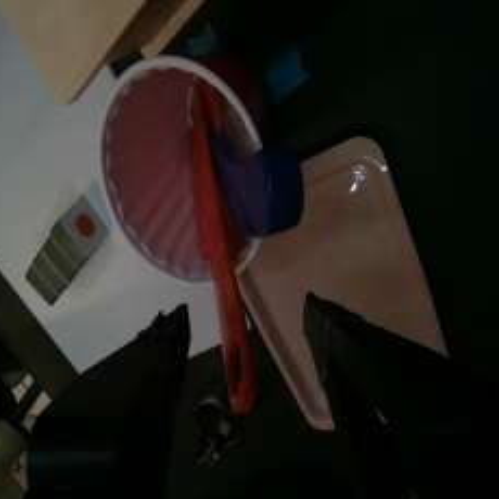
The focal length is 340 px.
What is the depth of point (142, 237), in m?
0.211
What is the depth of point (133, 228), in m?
0.207
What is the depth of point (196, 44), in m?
0.255
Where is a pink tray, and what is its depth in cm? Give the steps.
Pixel: (352, 246)
Edges: (257, 325), (412, 247)
Apparent span = √((412 - 257)² + (325 - 247)²) = 174 px
True span ≈ 15.0 cm
Distance = focal length · true span / apparent span = 340 · 15.0 / 174 = 29.3 cm
